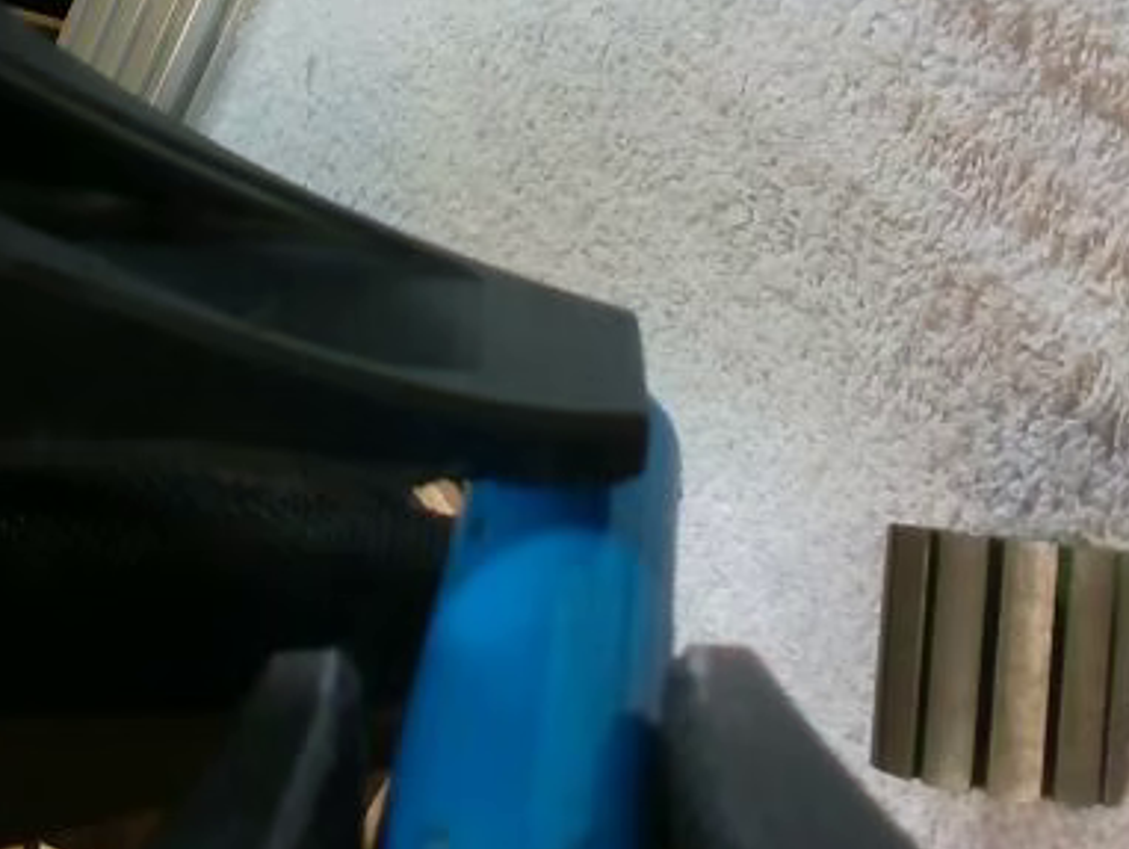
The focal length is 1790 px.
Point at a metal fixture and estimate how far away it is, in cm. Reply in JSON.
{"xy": [1009, 634], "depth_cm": 28.4}
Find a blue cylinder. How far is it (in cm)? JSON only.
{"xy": [524, 788], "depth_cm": 9.8}
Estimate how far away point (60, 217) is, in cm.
14.7
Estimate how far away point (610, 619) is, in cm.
11.6
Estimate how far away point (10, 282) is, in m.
0.12
